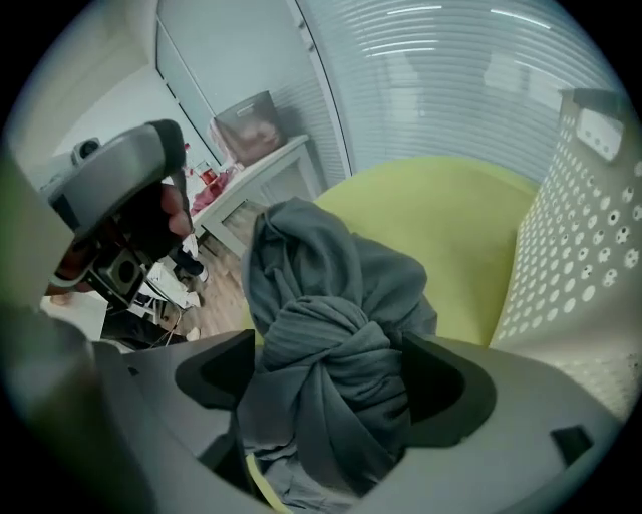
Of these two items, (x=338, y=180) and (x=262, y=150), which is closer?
(x=262, y=150)

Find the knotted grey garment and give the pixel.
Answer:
(322,351)

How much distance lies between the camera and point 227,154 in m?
0.486

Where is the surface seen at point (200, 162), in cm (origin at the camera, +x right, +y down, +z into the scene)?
(-47.1, -36.4, 43.8)

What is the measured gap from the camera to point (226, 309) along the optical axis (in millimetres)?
1242

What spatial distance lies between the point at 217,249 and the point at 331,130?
200.0 centimetres

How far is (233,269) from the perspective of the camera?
59.03 inches

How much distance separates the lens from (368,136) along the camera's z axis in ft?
1.517

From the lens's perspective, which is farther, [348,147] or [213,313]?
[213,313]

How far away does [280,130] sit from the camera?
52.1 centimetres

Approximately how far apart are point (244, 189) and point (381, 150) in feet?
1.734

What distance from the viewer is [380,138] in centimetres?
44.2

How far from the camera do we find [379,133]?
42.9 centimetres

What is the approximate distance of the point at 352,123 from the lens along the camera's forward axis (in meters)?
0.455

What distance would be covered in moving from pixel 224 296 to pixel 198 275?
58.8 centimetres

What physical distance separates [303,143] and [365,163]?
11.45 inches

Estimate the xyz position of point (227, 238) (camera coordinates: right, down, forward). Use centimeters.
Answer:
(-34.9, -6.5, 50.6)
